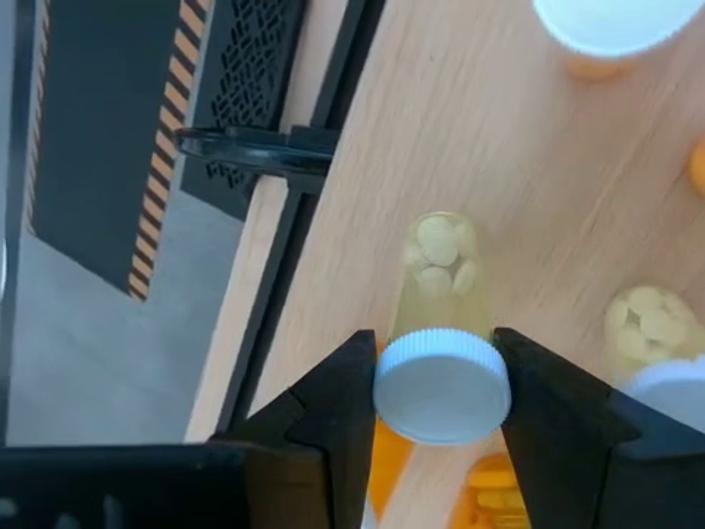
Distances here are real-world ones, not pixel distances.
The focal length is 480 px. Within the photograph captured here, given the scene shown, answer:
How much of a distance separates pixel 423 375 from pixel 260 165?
12.1 cm

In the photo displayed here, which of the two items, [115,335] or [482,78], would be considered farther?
[115,335]

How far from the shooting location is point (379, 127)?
0.495 feet

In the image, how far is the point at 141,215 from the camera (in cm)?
146.3

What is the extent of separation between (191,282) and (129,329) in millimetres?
350

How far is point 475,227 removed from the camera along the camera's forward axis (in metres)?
0.147

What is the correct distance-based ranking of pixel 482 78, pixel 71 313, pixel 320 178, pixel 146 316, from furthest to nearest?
pixel 71 313
pixel 146 316
pixel 320 178
pixel 482 78

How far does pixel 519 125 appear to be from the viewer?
13.4 cm

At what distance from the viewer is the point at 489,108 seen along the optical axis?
5.36 inches

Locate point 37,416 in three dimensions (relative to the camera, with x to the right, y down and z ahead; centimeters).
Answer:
(-127.7, 62.0, 201.9)

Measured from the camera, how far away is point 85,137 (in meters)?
1.472

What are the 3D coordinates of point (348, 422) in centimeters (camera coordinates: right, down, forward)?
(0.0, 2.4, 7.3)

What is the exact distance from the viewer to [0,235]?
1.782 meters

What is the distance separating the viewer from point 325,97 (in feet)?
0.605

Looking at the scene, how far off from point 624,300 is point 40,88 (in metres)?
1.782

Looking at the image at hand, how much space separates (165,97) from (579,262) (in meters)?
1.377

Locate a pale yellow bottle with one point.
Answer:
(445, 279)
